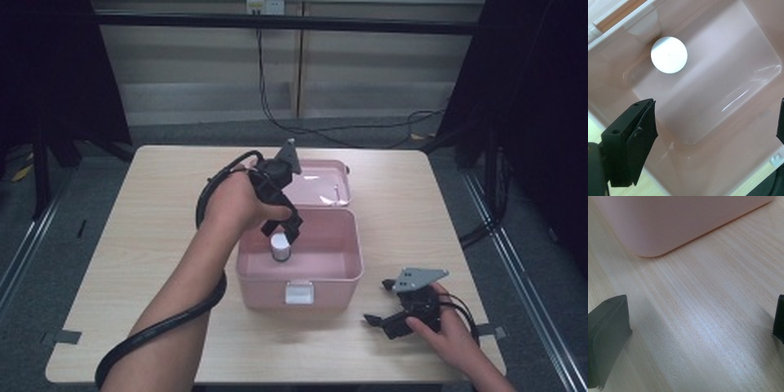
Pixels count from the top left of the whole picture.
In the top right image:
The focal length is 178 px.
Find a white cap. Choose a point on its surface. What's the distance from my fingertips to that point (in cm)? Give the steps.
Where the fingertips would meet: pixel (715, 109), depth ≈ 11.4 cm
White cap: pixel (669, 55), depth ≈ 19.6 cm
Forward = object depth - fingertip depth = 19.6 - 11.4 = 8.2 cm
Right of the fingertips ≈ -4.4 cm
Down from the fingertips ≈ -5.5 cm
Total distance = sqrt(forward^2 + right^2 + down^2) = sqrt(8.2^2 + (-4.4)^2 + (-5.5)^2) = 10.8 cm
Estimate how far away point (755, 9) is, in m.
0.25
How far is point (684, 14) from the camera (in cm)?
23.9
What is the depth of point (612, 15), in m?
0.12
